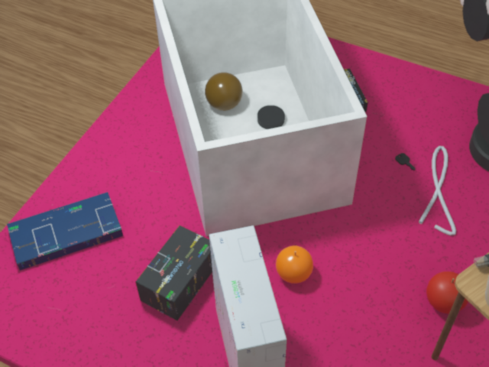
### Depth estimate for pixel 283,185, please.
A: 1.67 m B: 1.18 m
B: 1.18 m

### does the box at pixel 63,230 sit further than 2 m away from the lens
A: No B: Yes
A: No

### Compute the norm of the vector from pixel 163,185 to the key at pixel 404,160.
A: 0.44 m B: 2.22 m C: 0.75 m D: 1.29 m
A: 0.44 m

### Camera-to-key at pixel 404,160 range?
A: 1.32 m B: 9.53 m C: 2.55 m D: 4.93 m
A: 1.32 m

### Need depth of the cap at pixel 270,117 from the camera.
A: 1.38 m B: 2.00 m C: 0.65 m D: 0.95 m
A: 1.38 m

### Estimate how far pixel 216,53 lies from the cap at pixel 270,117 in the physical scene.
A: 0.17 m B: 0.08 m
A: 0.17 m

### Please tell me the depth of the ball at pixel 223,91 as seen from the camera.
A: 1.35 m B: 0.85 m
A: 1.35 m

